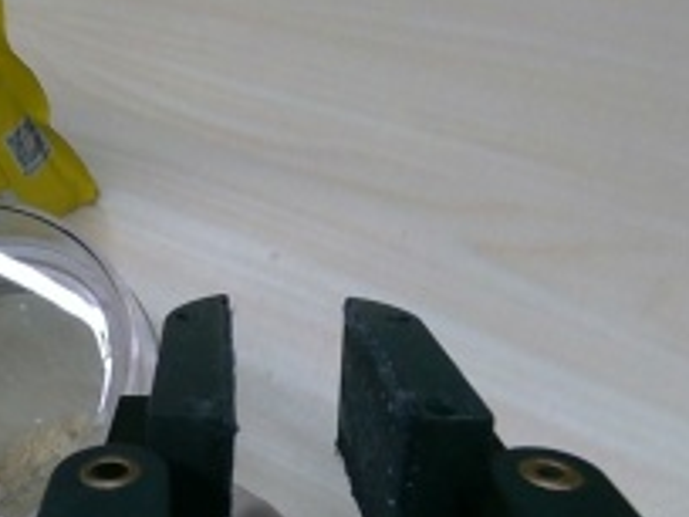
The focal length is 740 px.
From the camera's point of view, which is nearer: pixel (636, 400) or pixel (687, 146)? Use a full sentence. In the comparison between pixel (636, 400) and pixel (687, 146), the closer to the camera is pixel (636, 400).
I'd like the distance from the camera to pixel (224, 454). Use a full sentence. From where the picture was taken, pixel (224, 454) is about 7.3cm away.
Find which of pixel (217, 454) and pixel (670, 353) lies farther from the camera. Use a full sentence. In this photo, of pixel (217, 454) and pixel (670, 353), the more distant one is pixel (670, 353).
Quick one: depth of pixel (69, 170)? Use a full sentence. Pixel (69, 170) is at a depth of 27.2cm.
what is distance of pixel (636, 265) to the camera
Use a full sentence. The distance between the camera and pixel (636, 265) comes out to 27.2cm.
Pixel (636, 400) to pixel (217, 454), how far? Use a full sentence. The straight-line distance between pixel (636, 400) and pixel (217, 454) is 19.8cm.
